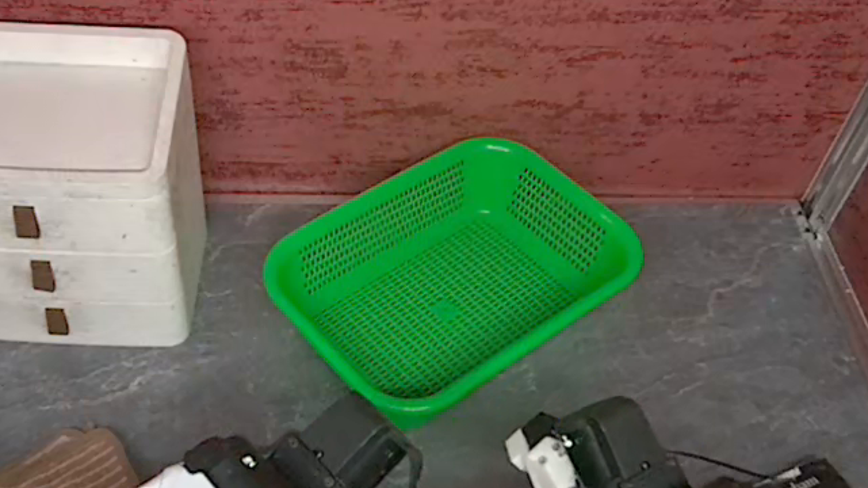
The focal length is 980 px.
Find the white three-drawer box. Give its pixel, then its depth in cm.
(49, 180), 90.3 cm
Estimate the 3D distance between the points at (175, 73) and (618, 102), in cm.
52.8
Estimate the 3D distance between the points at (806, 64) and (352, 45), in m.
0.518
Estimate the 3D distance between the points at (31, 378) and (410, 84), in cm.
53.8
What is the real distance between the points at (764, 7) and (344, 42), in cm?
45.3
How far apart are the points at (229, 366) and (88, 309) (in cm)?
16.4
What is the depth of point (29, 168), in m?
0.914
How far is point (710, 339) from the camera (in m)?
1.110
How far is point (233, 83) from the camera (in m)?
1.126
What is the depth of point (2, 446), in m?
1.013
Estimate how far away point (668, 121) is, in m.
1.176
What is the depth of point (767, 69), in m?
1.121
